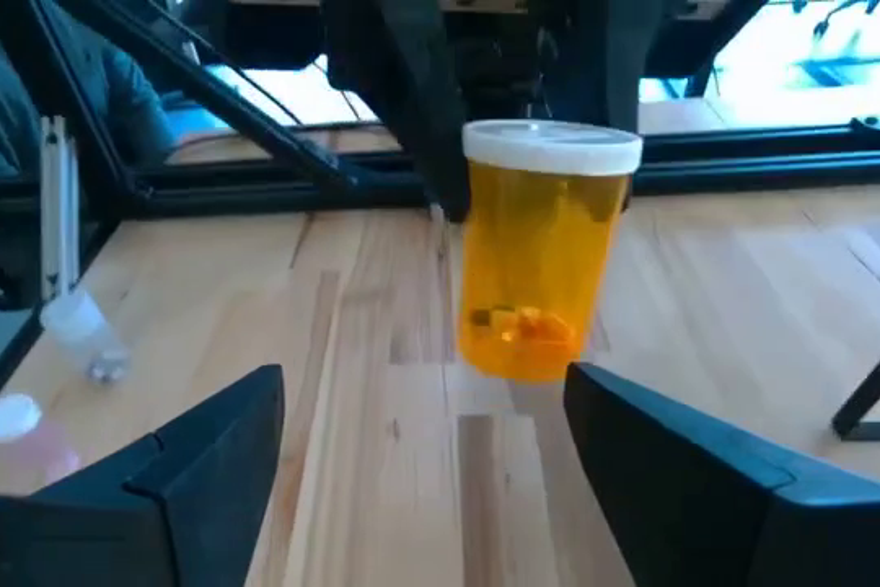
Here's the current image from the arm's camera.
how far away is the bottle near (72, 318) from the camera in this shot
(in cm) Its depth is about 32.9cm.
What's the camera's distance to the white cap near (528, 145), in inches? The camera is 4.8in from the white cap near (528, 145).
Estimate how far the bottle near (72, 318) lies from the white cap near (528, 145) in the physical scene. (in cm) The distance is about 31.2cm.
